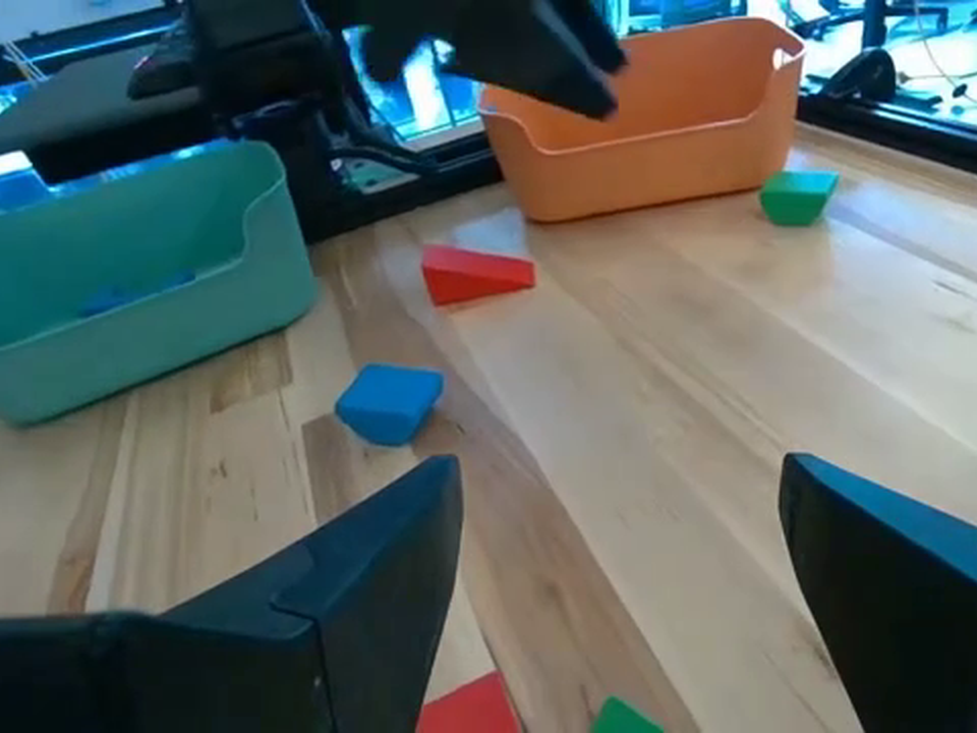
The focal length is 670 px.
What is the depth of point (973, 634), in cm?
6.3
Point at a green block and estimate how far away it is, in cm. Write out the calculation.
Location: (794, 192)
Edges: (760, 198), (827, 198)
Span in pixels = 827 - 760 = 67 px
Actual span: about 3.6 cm
Distance from the camera = focal length * actual span / span in pixels = 670 * 3.6 / 67 = 36.0 cm
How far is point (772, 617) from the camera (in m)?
0.195
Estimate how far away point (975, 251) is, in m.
0.328
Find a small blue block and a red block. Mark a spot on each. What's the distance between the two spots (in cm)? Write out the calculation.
Small blue block: pixel (393, 393), depth: about 28.4 cm
Red block: pixel (465, 275), depth: about 37.1 cm
Offset in the image plane: about 6.5 cm
Depth offset = 37.1 - 28.4 = 8.7 cm
Total distance = sqrt(offset in the image plane^2 + depth offset^2) = sqrt(6.5^2 + 8.7^2) = 10.9 cm
